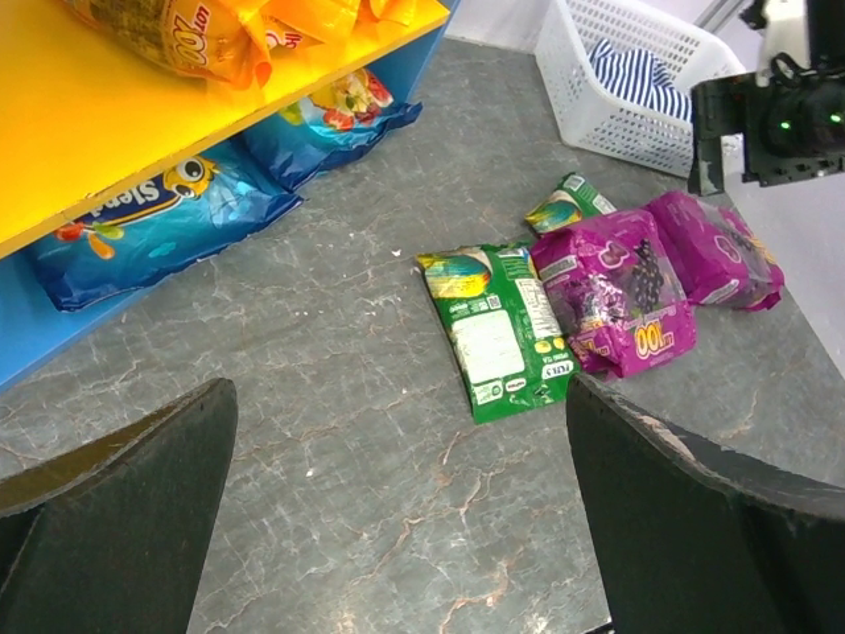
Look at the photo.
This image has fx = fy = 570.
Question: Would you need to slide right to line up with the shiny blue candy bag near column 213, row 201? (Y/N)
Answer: N

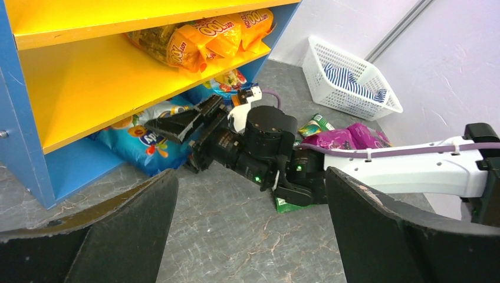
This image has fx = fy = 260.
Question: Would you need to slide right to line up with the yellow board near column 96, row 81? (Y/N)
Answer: N

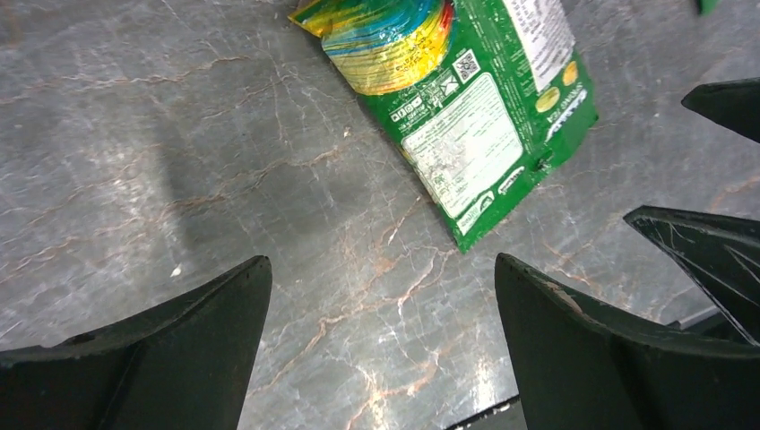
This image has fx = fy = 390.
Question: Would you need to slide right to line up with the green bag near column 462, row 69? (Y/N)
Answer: Y

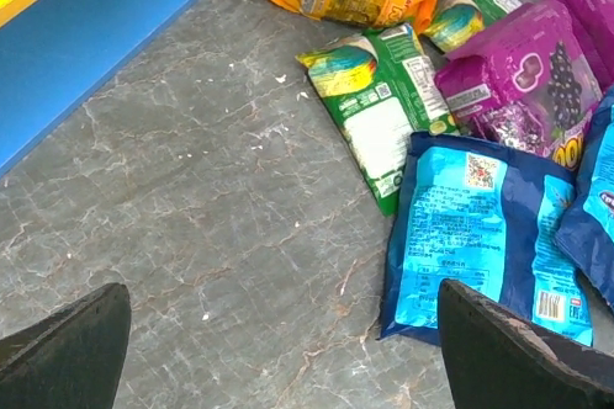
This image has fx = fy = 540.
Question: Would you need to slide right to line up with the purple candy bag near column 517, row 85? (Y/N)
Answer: Y

